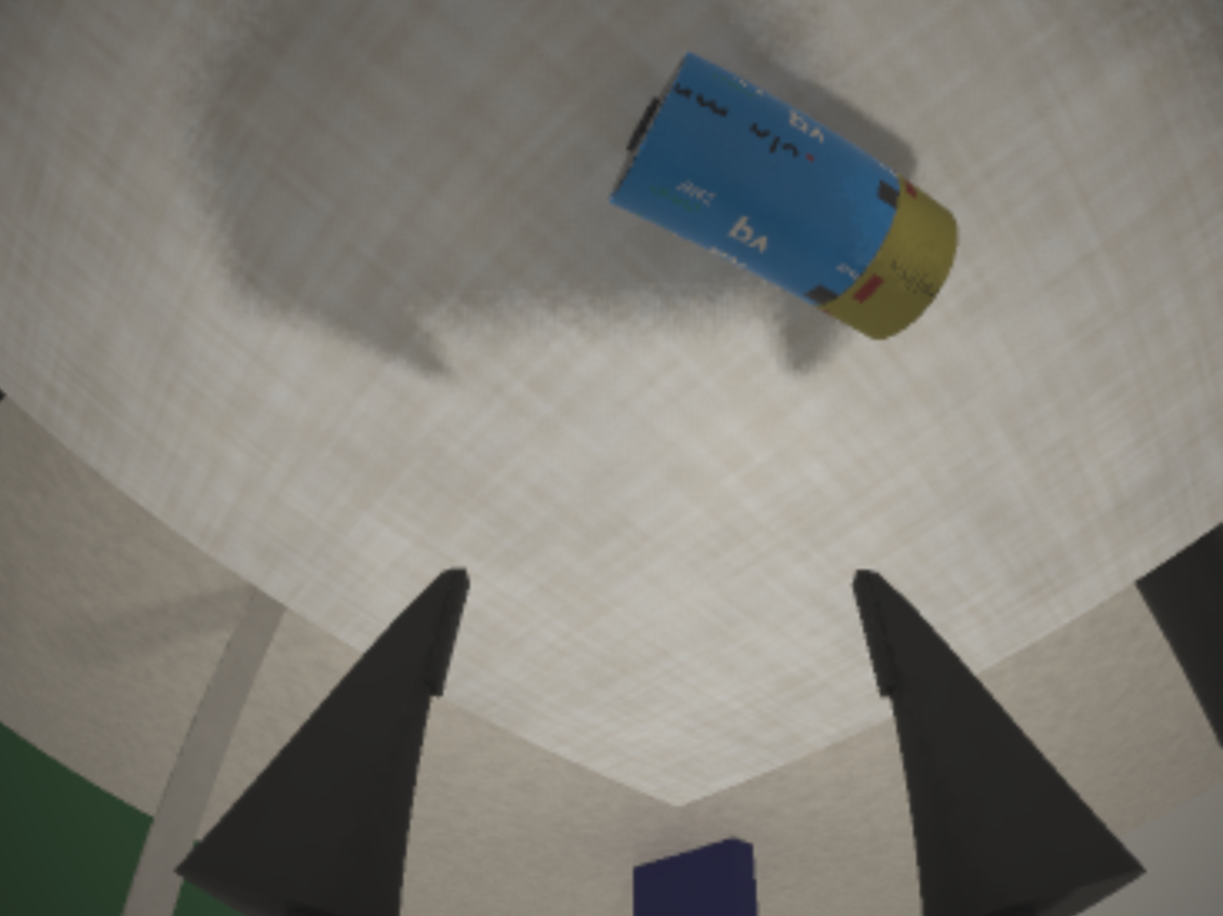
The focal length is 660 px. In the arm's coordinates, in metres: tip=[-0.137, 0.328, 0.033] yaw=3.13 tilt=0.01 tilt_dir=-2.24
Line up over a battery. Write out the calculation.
Battery: at (788, 201)
Going straight down, the gripper lands at: (660, 442)
Gap right in the image ≈ 0.020 m
Gap up in the image ≈ 0.074 m
Image right, in the arm's axes = (cos(yaw), sin(yaw)) = (cos(3.13), sin(3.13)) = (-1.000, 0.012)
Image up, in the arm's axes = (-sin(yaw), cos(yaw)) = (-0.012, -1.000)
Move = gap right × image right + gap up × image up = 0.020 × (-1.000, 0.012) + 0.074 × (-0.012, -1.000) = (-0.021, -0.074) m
New position = tip + move = (-0.137, 0.328) + (-0.021, -0.074) = (-0.158, 0.254) m
Distance to move = √((-0.021)² + (-0.074)²) = 0.077 m
Lined up before the move (within 0.02 m)? 0.077 ≥ 0.02, so no
